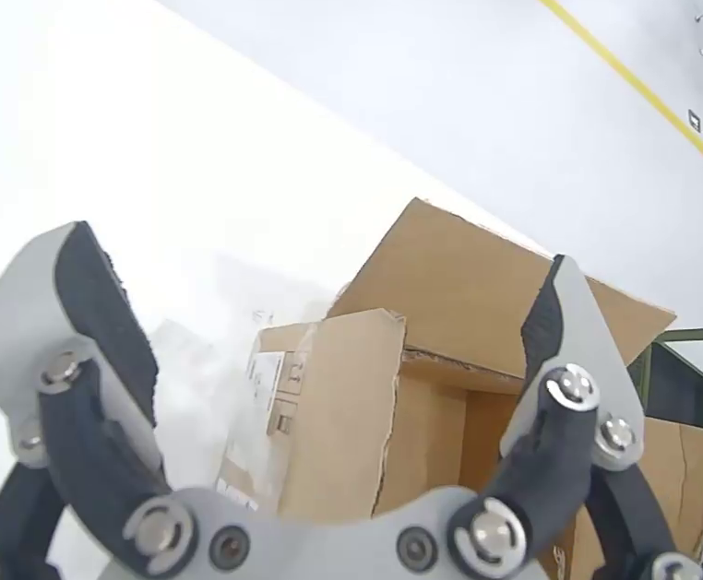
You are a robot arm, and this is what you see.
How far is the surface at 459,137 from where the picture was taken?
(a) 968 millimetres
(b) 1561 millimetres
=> (b)
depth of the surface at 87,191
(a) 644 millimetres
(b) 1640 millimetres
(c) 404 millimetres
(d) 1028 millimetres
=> (c)
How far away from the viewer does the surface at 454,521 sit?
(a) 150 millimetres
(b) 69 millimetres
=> (b)
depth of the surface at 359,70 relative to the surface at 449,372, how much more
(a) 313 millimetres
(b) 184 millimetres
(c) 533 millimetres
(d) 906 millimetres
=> (d)
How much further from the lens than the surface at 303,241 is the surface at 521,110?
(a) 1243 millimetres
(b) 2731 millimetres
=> (a)
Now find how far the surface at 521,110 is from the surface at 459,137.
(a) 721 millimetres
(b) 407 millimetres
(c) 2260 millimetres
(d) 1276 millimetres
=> (b)
